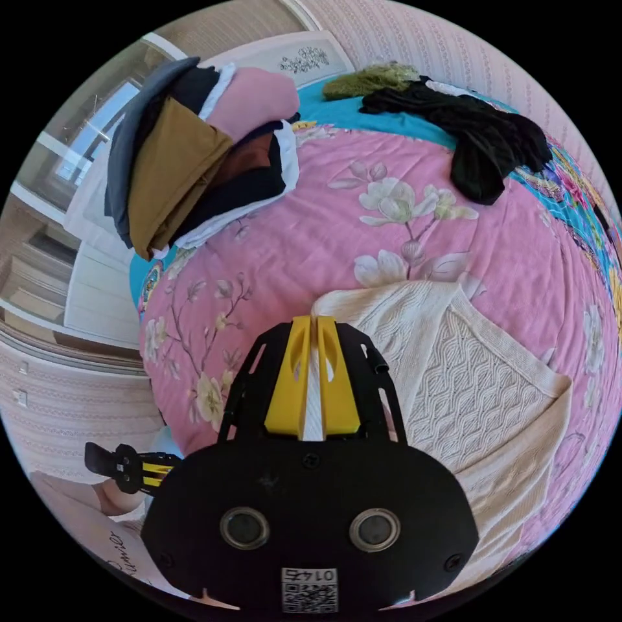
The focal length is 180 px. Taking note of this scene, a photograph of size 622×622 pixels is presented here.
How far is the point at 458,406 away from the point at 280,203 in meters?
0.37

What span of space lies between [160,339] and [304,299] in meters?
0.35

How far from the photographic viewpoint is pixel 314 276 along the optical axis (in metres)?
0.22

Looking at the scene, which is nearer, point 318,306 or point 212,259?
point 318,306

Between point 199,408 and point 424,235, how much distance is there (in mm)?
408

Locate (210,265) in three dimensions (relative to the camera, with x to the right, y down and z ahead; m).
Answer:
(-0.189, -0.096, 0.302)

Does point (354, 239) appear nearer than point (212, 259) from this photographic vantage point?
Yes

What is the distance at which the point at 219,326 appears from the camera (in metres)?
0.25

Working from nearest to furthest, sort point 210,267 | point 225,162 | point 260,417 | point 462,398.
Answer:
point 260,417
point 462,398
point 225,162
point 210,267

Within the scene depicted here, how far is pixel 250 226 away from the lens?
0.28 metres

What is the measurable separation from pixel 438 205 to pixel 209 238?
1.362 ft

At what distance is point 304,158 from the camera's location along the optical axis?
284mm

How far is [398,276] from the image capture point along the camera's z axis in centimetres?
18.4

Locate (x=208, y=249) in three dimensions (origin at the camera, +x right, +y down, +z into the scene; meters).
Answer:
(-0.210, -0.138, 0.321)

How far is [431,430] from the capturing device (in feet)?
0.46

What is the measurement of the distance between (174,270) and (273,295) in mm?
312

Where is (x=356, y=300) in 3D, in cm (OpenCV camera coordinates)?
(4.8, -1.6, 18.6)

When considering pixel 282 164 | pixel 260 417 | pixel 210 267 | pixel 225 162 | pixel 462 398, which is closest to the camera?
pixel 260 417

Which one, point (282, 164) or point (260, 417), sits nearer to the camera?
point (260, 417)

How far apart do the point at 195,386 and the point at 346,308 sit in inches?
10.61

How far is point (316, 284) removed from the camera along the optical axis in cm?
21.4

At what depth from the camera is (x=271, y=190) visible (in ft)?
0.83

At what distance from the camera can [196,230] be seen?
292mm
